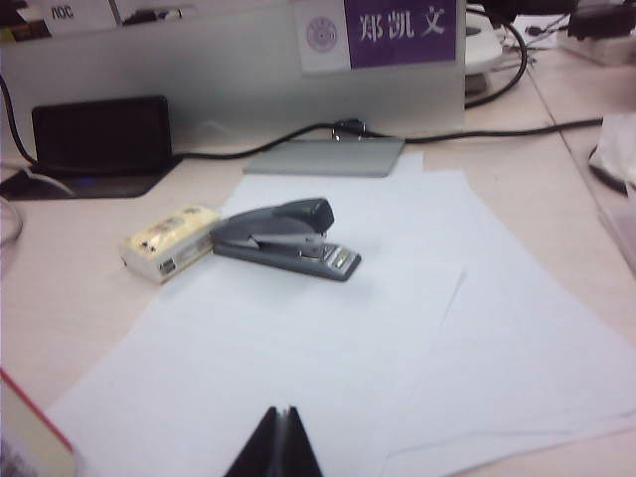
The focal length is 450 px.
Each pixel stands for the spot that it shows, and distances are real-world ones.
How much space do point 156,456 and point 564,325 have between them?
253 millimetres

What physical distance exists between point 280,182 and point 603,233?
31.8cm

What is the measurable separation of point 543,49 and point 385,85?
1.420 feet

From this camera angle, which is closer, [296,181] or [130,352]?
[130,352]

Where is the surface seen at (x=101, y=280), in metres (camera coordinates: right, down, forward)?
(-0.197, 0.039, 0.403)

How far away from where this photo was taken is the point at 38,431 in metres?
0.139

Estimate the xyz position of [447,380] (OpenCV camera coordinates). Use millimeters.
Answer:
(72, 83, 262)

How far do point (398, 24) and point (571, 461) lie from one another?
17.45 inches

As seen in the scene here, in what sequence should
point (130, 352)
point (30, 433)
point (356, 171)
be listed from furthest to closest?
1. point (356, 171)
2. point (130, 352)
3. point (30, 433)

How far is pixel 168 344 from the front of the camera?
32.2 cm

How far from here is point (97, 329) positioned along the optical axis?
0.348m

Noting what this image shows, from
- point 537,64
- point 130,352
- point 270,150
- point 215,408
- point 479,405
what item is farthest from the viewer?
point 537,64

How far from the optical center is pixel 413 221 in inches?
16.05

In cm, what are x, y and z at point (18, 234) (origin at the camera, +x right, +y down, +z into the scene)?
(-33.9, -0.4, 50.4)

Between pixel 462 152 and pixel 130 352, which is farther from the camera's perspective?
pixel 462 152

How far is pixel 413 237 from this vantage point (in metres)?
0.387

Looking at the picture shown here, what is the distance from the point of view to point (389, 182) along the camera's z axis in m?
0.475

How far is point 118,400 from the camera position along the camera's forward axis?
28.7cm

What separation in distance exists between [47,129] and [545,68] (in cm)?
75.8

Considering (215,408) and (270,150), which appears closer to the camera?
(215,408)

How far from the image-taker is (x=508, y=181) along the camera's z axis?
0.441 meters

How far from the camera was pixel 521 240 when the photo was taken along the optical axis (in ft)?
1.179

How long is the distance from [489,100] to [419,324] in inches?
17.36
